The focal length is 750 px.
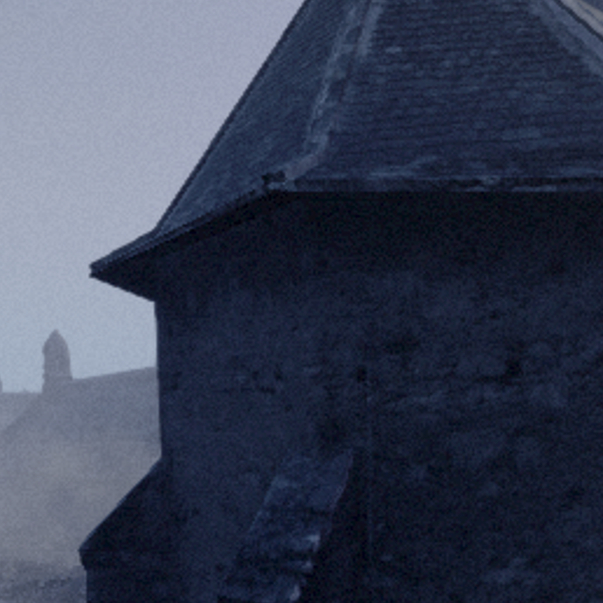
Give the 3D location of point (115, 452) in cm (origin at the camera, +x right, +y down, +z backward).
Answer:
(-963, 787, -3739)

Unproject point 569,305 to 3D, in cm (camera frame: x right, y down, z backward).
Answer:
(219, 9, -645)

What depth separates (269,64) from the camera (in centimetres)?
939

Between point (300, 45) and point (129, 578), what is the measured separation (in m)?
6.18

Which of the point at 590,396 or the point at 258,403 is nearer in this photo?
the point at 590,396

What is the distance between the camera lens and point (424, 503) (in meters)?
6.21

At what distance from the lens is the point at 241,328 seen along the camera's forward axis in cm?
741

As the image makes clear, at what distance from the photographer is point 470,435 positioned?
6.29m

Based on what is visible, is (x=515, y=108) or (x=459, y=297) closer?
(x=459, y=297)

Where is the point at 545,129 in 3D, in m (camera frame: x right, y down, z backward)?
(2.00, -1.33, -6.79)

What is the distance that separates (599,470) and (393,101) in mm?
3655

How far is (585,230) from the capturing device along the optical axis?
21.5 feet

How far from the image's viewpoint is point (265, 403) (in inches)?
276

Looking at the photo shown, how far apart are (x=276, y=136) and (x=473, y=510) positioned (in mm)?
4037

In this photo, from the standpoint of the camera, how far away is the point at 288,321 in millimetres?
6831

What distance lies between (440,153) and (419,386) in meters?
1.92

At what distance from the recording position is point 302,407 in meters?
6.57

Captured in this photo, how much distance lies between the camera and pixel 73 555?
1114 inches

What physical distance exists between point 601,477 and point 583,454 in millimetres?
248

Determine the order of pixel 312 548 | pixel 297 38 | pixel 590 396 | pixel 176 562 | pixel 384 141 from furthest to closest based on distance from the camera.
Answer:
pixel 297 38
pixel 176 562
pixel 384 141
pixel 590 396
pixel 312 548

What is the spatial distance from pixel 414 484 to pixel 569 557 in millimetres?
1415

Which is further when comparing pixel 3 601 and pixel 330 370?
pixel 3 601

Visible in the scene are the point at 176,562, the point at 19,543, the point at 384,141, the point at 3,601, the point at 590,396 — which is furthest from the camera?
the point at 19,543
